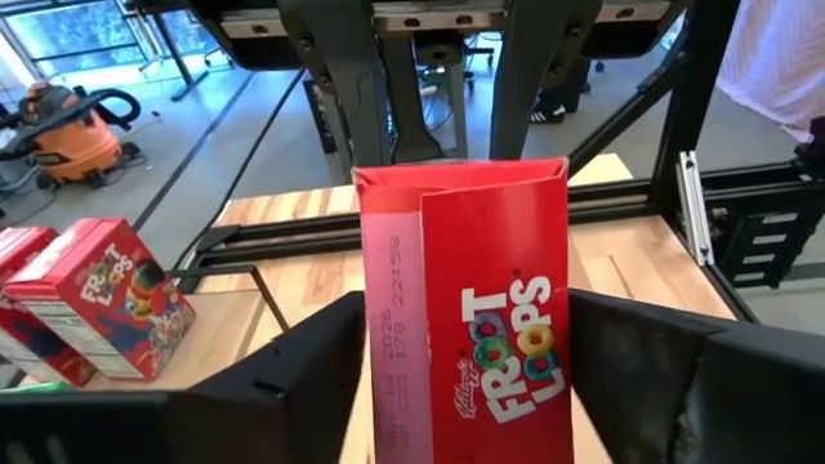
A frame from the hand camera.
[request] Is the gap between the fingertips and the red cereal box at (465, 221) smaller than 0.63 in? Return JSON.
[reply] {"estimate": false}
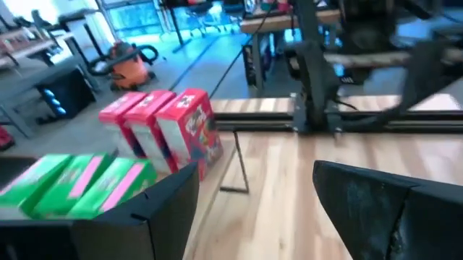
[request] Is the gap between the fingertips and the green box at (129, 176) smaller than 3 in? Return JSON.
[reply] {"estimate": false}
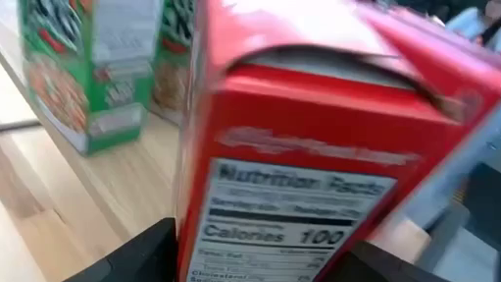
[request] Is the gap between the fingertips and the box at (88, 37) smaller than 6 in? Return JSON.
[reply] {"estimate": true}
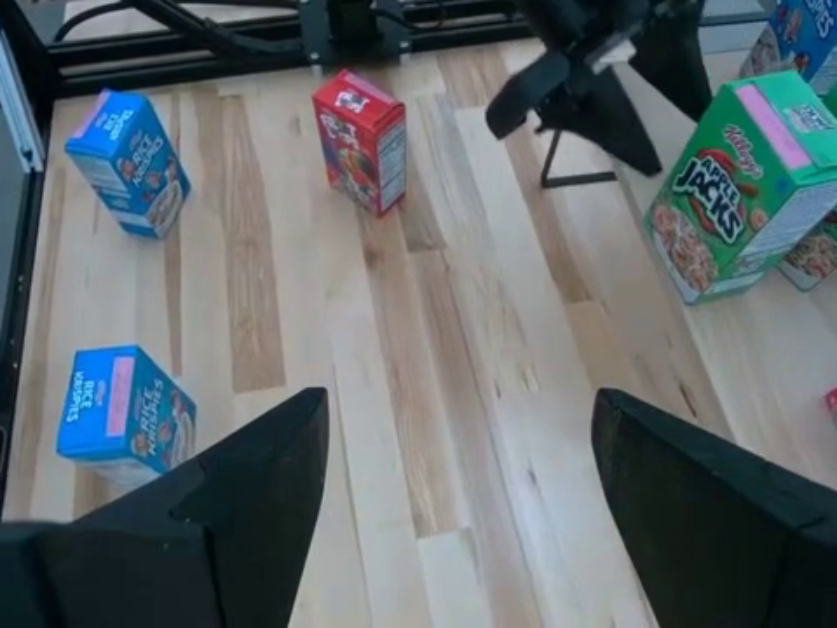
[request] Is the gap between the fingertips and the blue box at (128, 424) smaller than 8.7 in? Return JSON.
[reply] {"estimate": false}
